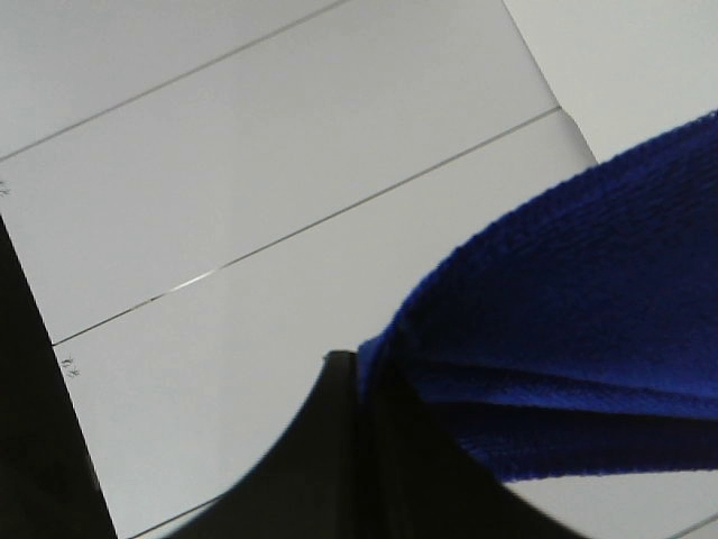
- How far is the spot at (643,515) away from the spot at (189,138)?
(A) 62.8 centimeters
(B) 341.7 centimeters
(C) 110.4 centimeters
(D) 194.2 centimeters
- (C)
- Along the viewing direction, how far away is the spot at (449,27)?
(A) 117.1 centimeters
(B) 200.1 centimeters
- (A)
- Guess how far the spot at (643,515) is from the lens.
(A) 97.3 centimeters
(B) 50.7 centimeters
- (A)
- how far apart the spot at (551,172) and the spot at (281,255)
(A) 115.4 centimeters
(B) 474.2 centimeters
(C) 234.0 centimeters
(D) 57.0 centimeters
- (D)
